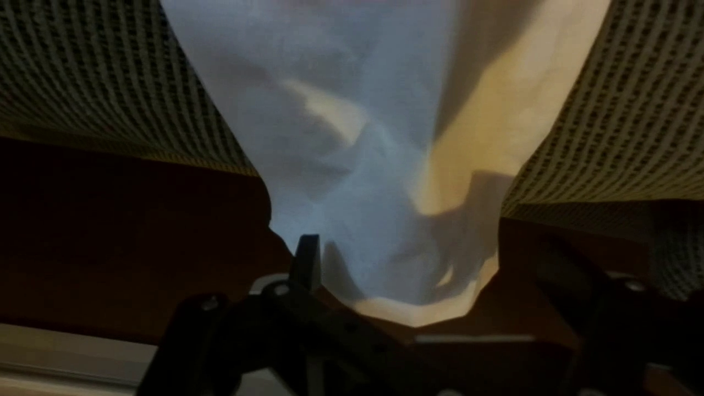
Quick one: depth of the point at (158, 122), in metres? Roughly 0.170 metres.
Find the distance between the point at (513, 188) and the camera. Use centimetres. Roughly 18.6 centimetres.
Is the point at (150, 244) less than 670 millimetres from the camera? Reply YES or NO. YES.
